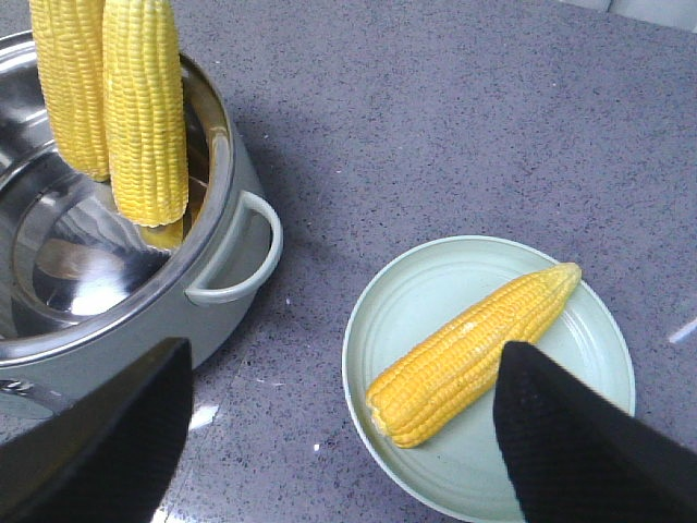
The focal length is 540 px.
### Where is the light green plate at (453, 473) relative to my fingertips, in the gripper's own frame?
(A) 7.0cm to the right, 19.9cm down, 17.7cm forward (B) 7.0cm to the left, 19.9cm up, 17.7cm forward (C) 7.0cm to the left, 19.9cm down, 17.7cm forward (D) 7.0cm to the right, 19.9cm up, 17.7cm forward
A

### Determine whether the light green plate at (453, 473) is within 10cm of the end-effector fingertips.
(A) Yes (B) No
B

